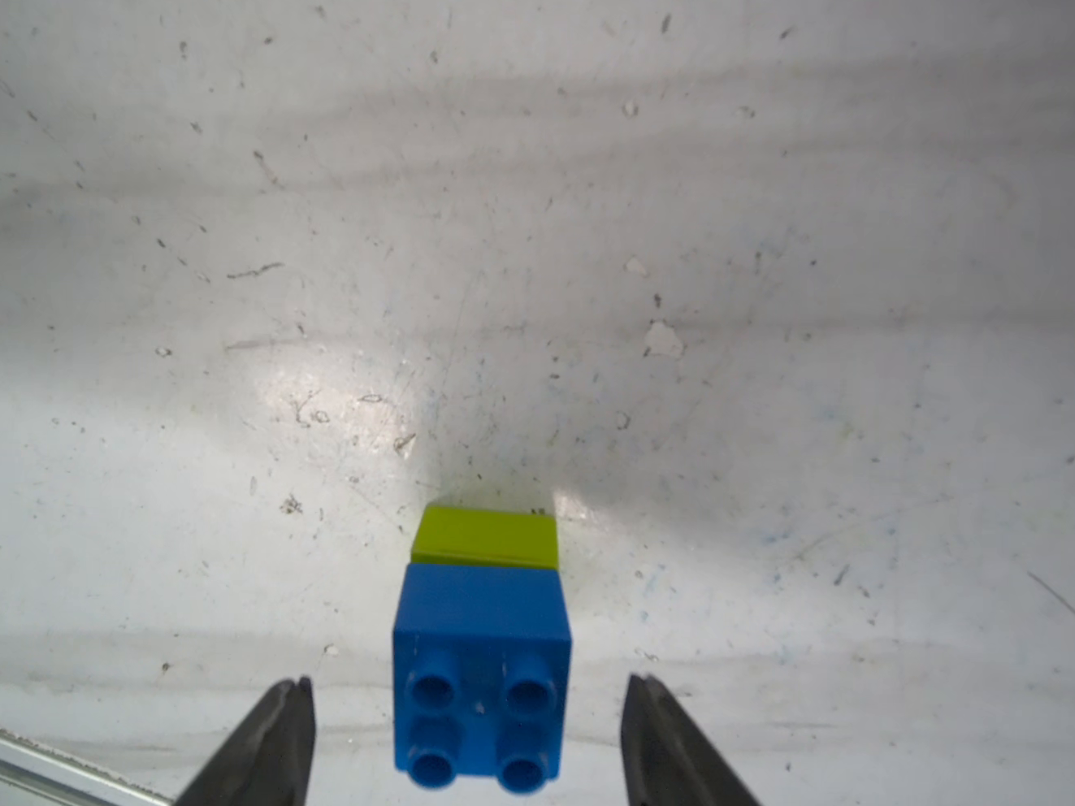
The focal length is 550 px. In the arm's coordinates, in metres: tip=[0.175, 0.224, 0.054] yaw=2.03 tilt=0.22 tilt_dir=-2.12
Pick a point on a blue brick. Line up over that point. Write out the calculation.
Blue brick: at (483, 671)
Where the gripper would land: (474, 700)
Gap right in the image ≈ 0.001 m
Gap up in the image ≈ 0.005 m
Image right, in the arm's axes = (cos(yaw), sin(yaw)) = (cos(2.03), sin(2.03)) = (-0.443, 0.896)
Image up, in the arm's axes = (-sin(yaw), cos(yaw)) = (-0.896, -0.443)
Move = gap right × image right + gap up × image up = 0.001 × (-0.443, 0.896) + 0.005 × (-0.896, -0.443) = (-0.005, -0.001) m
New position = tip + move = (0.175, 0.224) + (-0.005, -0.001) = (0.170, 0.223) m
Distance to move = √((-0.005)² + (-0.001)²) = 0.005 m
Lined up already (within 0.02 m)? 0.005 < 0.02, so yes
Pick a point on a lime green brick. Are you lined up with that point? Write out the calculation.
Lime green brick: at (487, 535)
Where the gripper would land: (474, 700)
Gap right in the image ≈ -0.001 m
Gap up in the image ≈ 0.014 m
Image right, in the arm's axes = (cos(yaw), sin(yaw)) = (cos(2.03), sin(2.03)) = (-0.443, 0.896)
Image up, in the arm's axes = (-sin(yaw), cos(yaw)) = (-0.896, -0.443)
Move = gap right × image right + gap up × image up = -0.001 × (-0.443, 0.896) + 0.014 × (-0.896, -0.443) = (-0.012, -0.007) m
New position = tip + move = (0.175, 0.224) + (-0.012, -0.007) = (0.163, 0.217) m
Distance to move = √((-0.012)² + (-0.007)²) = 0.014 m
Lined up (within 0.02 m)? 0.014 < 0.02, so yes
